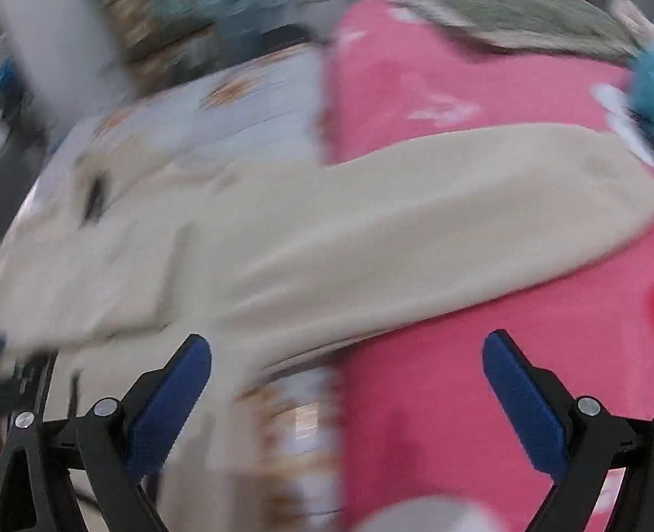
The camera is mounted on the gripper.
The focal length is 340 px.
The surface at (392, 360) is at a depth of 19.1 cm.
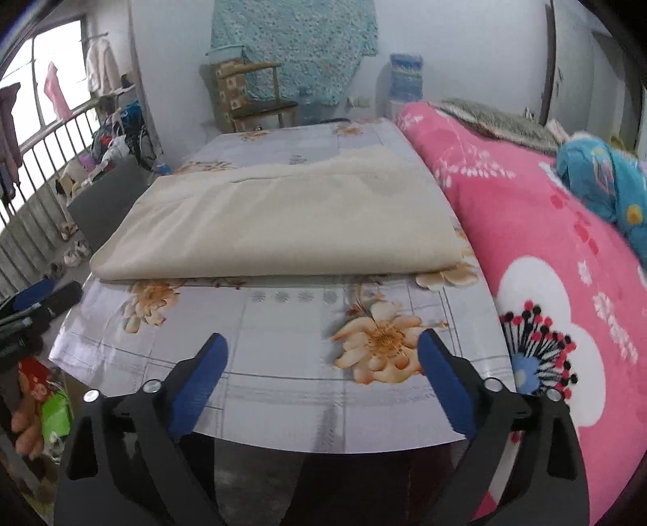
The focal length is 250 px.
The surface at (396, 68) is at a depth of 129.5 cm.
